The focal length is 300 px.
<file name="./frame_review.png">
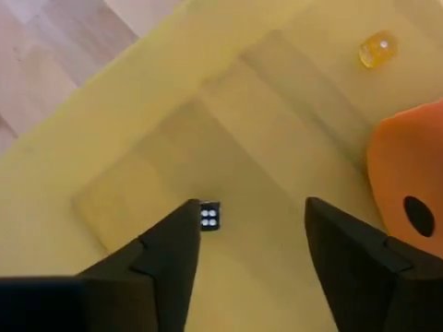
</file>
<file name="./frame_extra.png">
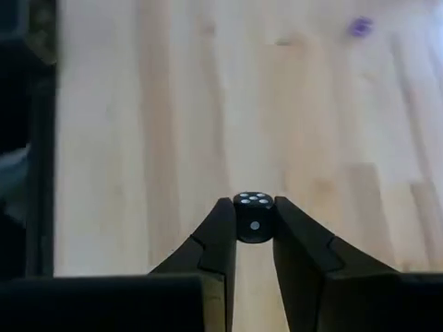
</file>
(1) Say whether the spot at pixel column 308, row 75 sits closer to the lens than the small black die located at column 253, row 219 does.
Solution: nope
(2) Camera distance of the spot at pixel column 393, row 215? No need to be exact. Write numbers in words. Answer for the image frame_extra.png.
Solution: twenty-six centimetres
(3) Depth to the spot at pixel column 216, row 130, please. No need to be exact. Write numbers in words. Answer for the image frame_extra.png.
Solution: twenty-six centimetres
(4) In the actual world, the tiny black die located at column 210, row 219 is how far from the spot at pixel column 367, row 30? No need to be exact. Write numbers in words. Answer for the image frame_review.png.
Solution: thirteen centimetres
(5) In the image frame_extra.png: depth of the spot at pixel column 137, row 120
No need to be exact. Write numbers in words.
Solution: twenty-six centimetres
